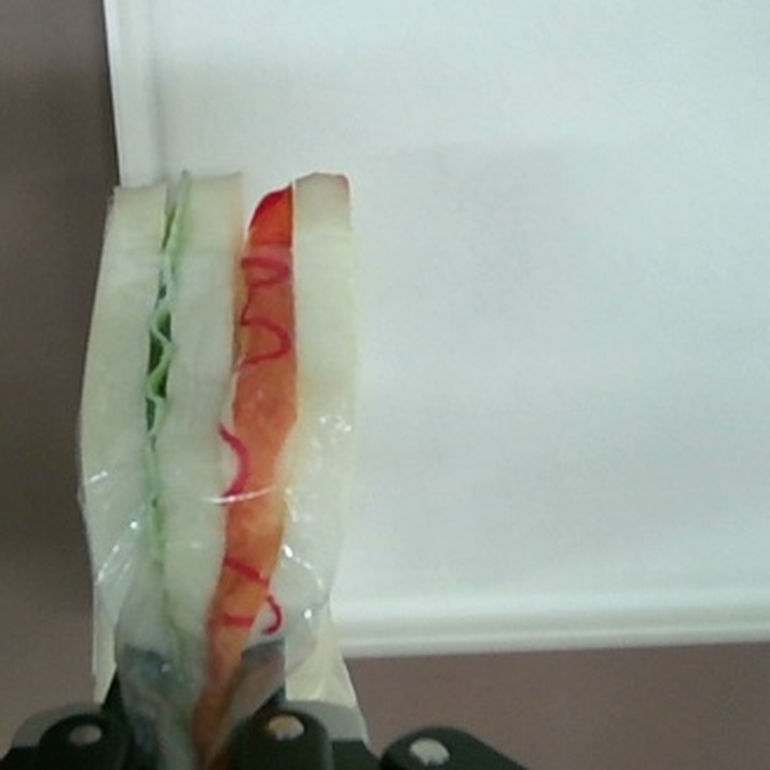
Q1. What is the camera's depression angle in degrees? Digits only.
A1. 65

